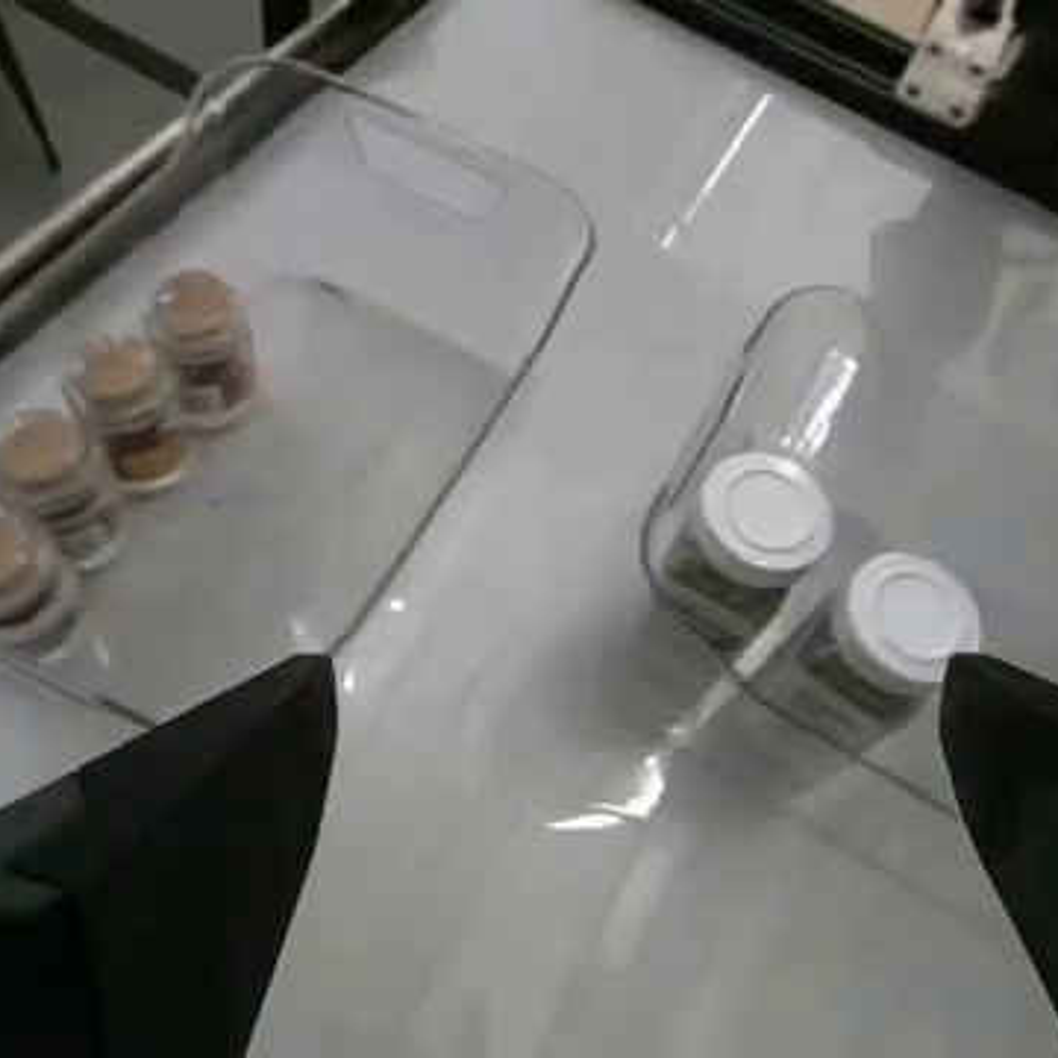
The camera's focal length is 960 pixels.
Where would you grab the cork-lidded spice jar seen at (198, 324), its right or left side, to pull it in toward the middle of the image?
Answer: Right.
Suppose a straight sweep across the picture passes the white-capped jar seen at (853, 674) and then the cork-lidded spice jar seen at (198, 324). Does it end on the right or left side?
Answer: Left.
